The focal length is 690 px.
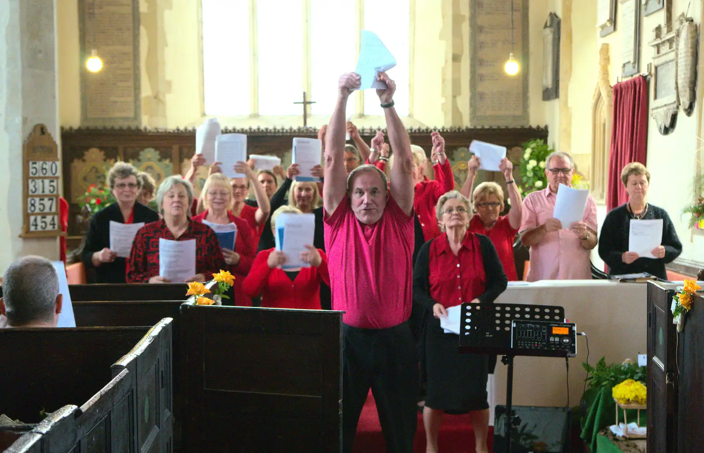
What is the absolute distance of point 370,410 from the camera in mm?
4465

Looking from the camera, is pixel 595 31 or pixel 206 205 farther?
pixel 595 31

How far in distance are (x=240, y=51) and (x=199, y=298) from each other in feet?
28.6

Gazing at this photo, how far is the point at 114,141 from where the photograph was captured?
1005 cm

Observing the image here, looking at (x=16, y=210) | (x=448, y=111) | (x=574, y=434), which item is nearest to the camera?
(x=574, y=434)

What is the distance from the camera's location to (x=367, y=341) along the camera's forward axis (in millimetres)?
2809

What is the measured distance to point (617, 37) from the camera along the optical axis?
7.76 m

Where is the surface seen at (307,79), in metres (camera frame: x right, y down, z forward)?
(-0.69, -2.29, 10.80)

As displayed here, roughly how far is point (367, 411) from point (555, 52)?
6.95m

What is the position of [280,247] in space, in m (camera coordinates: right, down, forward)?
(-0.38, 0.11, 3.67)

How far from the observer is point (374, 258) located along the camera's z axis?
2824mm

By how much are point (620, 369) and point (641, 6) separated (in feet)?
15.0

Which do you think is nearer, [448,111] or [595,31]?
[595,31]

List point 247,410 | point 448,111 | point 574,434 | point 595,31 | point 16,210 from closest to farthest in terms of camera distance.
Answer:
1. point 247,410
2. point 574,434
3. point 16,210
4. point 595,31
5. point 448,111

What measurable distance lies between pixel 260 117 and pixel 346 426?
27.8 feet

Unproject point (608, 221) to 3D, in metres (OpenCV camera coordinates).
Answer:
(1.64, -0.04, 4.41)

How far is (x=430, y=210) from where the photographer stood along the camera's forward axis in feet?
15.6

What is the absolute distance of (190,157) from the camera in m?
10.1

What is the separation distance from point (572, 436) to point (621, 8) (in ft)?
17.6

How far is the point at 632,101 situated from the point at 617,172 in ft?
2.66

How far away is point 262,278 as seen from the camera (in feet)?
12.5

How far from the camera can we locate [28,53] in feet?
20.1

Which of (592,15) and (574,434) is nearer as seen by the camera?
(574,434)
